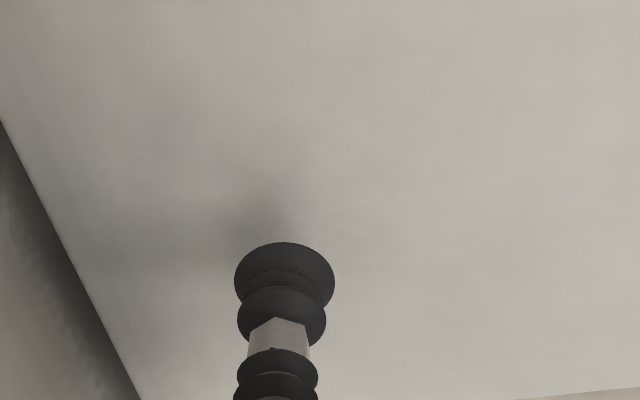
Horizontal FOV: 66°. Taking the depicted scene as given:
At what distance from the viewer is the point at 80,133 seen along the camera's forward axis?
13.0 centimetres

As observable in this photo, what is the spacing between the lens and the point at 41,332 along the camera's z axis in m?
0.150

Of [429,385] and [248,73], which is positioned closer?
[248,73]

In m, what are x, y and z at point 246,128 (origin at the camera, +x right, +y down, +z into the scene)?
(-0.019, -0.019, 0.130)

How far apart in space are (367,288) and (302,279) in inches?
2.02

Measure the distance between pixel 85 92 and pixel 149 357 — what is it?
9.5cm

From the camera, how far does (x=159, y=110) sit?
12.7cm

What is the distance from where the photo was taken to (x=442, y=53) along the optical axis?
12.1 cm

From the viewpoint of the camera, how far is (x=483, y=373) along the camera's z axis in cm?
18.0

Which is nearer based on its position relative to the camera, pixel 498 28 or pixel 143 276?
pixel 498 28

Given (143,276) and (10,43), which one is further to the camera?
(143,276)

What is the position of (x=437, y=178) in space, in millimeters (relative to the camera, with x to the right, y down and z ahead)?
(33, -6, 139)

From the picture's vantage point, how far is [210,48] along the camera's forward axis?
120mm

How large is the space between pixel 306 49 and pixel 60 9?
0.057 metres

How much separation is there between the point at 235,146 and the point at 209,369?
0.289 feet

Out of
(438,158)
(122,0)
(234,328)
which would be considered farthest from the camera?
(234,328)

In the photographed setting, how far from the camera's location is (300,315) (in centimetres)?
10.7

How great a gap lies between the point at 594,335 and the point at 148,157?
0.513 feet

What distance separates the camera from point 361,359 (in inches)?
6.89

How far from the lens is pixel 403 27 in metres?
0.118

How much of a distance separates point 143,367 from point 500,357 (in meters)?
0.126

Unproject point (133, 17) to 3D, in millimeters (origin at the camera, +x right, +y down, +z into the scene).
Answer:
(-44, -43, 116)

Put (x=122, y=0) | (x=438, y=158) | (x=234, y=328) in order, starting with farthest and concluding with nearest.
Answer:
(x=234, y=328) → (x=438, y=158) → (x=122, y=0)
